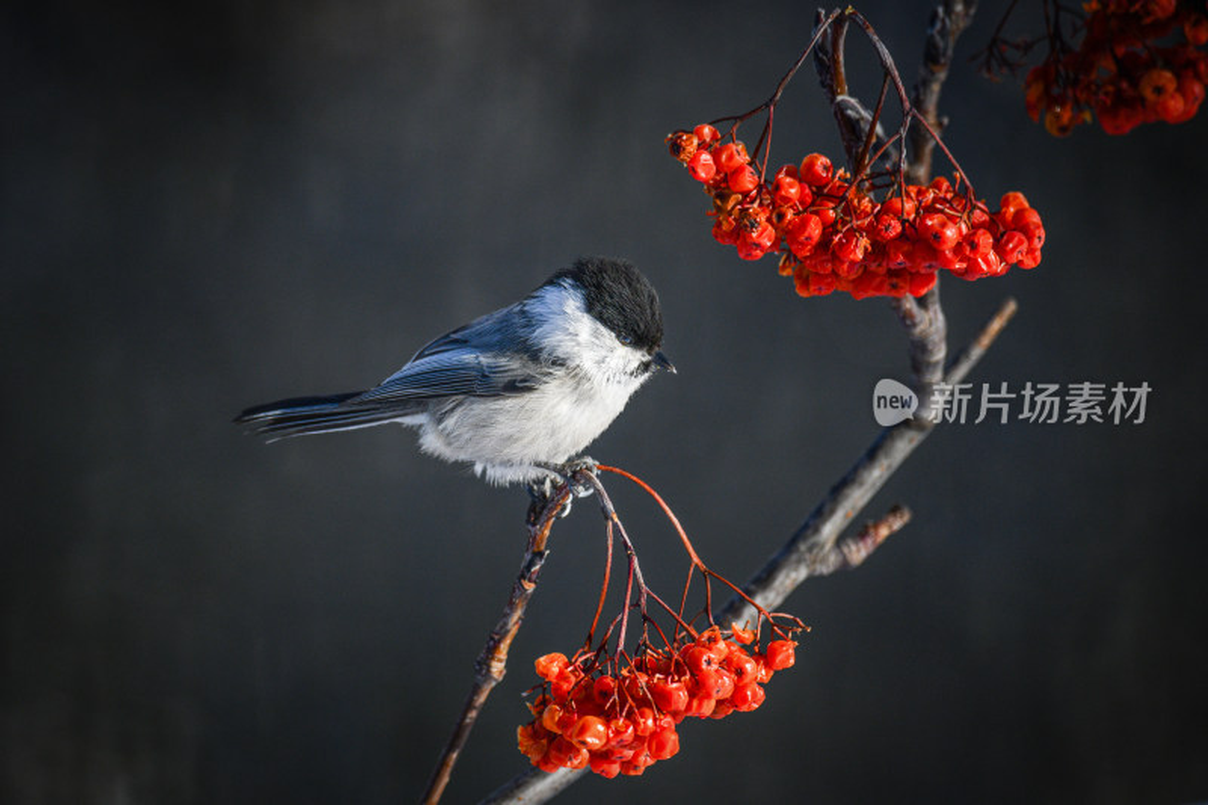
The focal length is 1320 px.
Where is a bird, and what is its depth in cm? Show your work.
Pixel: (509, 378)
Endpoints: (249, 429), (660, 333)
Apparent span = sqrt((660 - 249)^2 + (429 - 333)^2) = 422 px
Real span: about 11.9 cm
Depth = focal length * real span / apparent span = 1320 * 11.9 / 422 = 37.2 cm
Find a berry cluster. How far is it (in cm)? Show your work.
Pixel: (855, 224)
Endpoints: (671, 151), (1039, 260)
Apparent span = sqrt((1039 - 671)^2 + (260 - 151)^2) = 384 px
Real span: about 8.6 cm
Depth = focal length * real span / apparent span = 1320 * 8.6 / 384 = 29.6 cm
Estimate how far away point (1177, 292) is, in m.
0.512
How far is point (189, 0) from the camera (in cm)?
42.3
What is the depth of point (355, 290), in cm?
45.5
